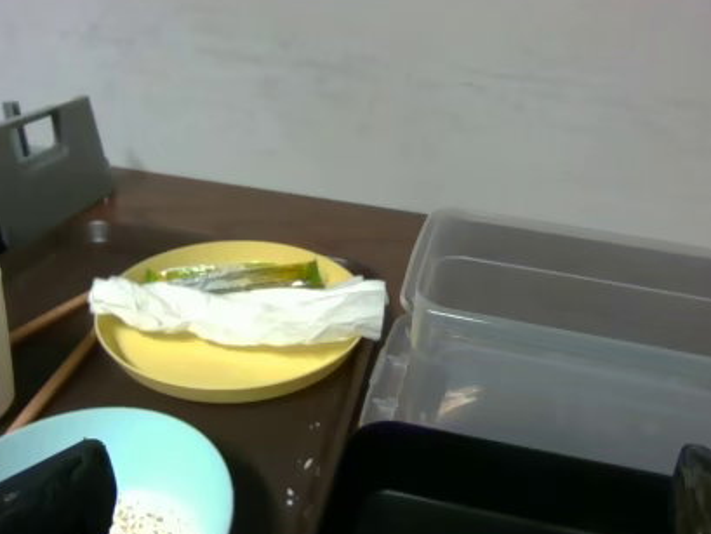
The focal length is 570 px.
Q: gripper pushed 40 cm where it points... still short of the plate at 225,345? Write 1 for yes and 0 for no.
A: 0
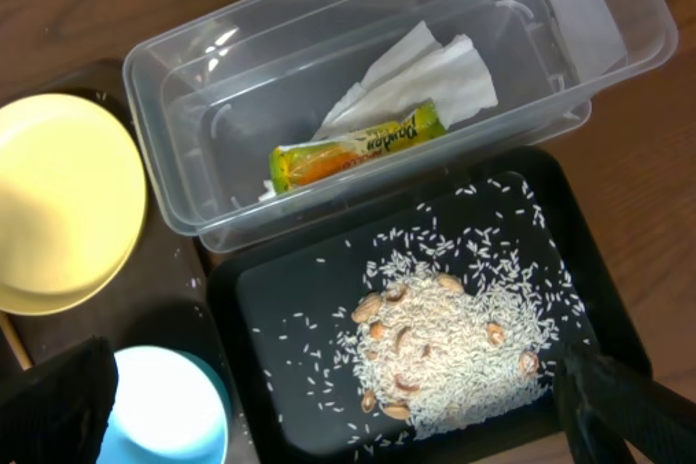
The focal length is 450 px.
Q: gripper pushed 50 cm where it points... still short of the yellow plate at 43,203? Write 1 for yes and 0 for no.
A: 0
